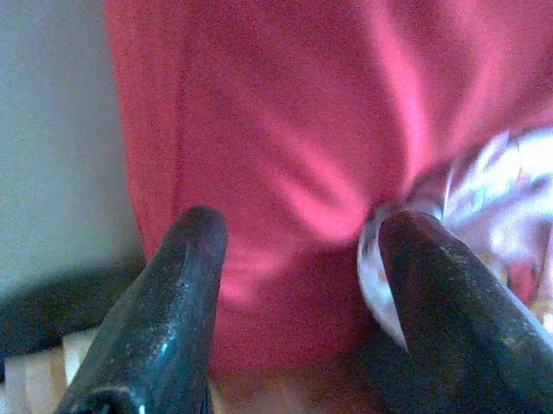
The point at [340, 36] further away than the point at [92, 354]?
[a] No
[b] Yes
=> [b] Yes
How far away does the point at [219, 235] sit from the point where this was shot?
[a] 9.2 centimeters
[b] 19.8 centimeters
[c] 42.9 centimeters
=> [a] 9.2 centimeters
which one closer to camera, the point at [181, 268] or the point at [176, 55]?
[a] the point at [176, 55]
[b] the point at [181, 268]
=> [b] the point at [181, 268]
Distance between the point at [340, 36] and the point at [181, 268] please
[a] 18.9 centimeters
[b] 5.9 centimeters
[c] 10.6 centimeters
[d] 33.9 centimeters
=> [c] 10.6 centimeters
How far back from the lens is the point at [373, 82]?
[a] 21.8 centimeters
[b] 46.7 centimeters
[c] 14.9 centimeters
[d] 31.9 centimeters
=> [c] 14.9 centimeters
